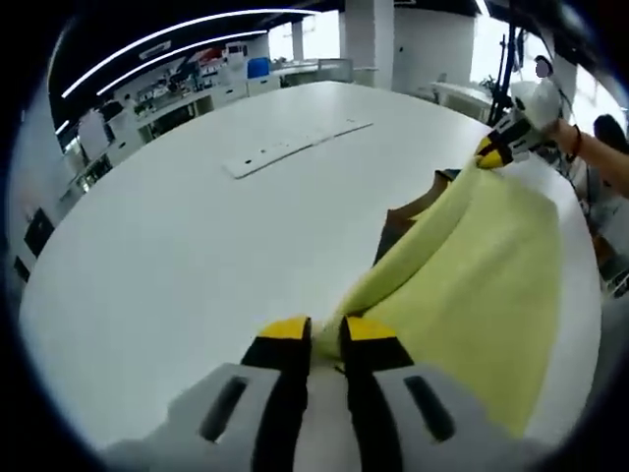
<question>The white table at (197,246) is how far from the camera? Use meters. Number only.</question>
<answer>0.179</answer>
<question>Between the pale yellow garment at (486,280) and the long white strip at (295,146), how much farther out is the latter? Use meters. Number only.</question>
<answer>0.175</answer>
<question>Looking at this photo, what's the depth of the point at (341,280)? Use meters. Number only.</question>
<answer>0.152</answer>
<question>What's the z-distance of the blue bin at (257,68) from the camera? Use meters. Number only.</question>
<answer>1.695</answer>
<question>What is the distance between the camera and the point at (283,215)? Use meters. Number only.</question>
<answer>0.201</answer>
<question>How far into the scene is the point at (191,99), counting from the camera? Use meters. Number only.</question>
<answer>1.408</answer>
